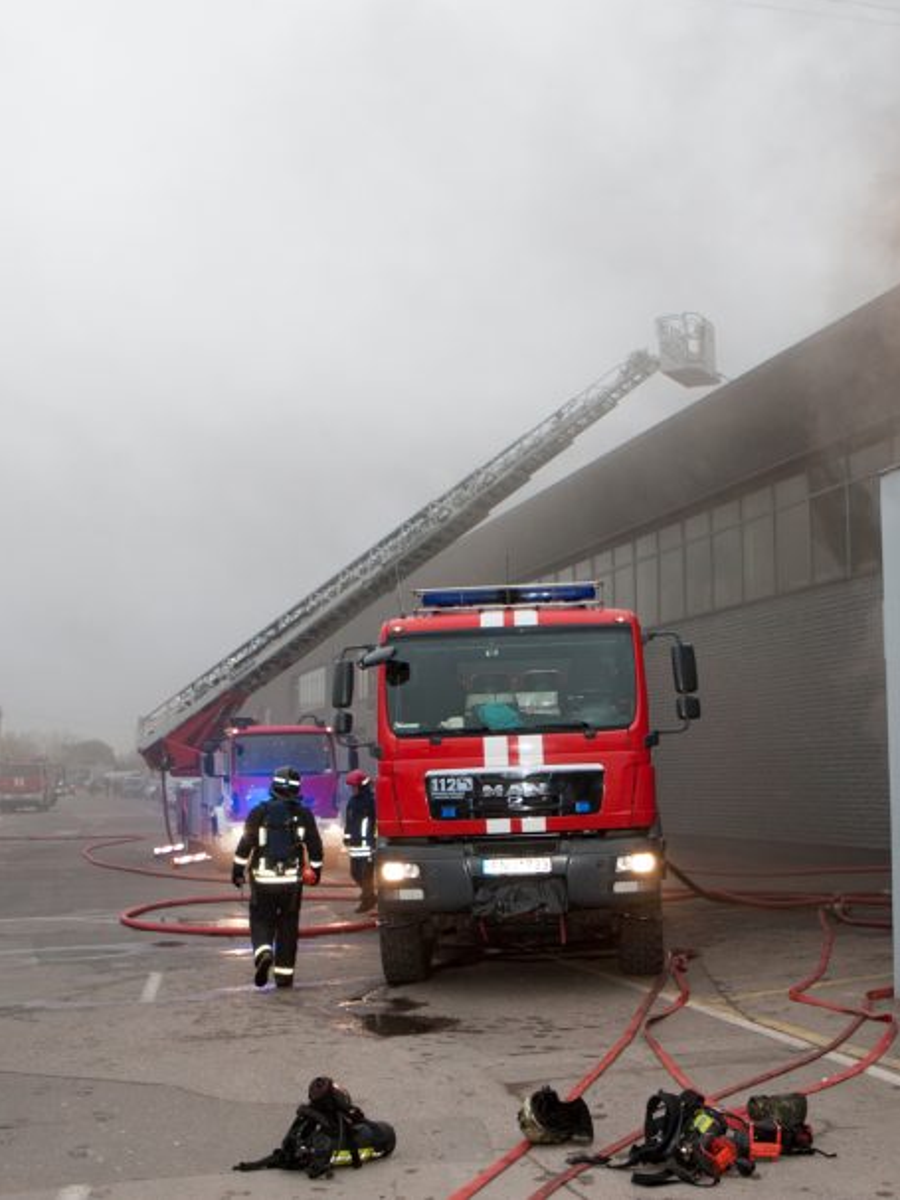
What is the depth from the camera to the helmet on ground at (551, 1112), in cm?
523.8
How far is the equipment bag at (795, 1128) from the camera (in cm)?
510.5
